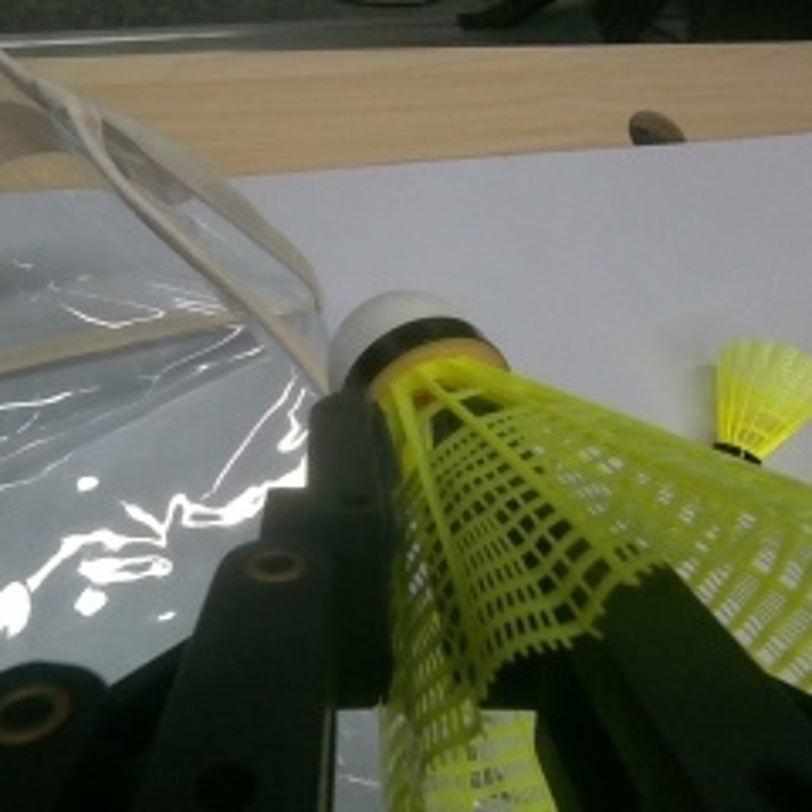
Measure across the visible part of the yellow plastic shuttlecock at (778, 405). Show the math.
Actual span: about 5.7 cm
Opposite edges: (777, 449), (781, 344)
Span in pixels = sqrt((781 - 777)^2 + (449 - 344)^2) = 105 px
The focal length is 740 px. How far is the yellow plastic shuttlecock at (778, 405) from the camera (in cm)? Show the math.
Distance = focal length * actual span / span in pixels = 740 * 5.7 / 105 = 40.2 cm
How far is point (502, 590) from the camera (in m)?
0.075
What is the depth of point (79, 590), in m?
0.304
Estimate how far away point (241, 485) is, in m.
0.336
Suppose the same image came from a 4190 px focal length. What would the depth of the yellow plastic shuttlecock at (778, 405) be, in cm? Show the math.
Distance = focal length * actual span / span in pixels = 4190 * 5.7 / 105 = 227.5 cm
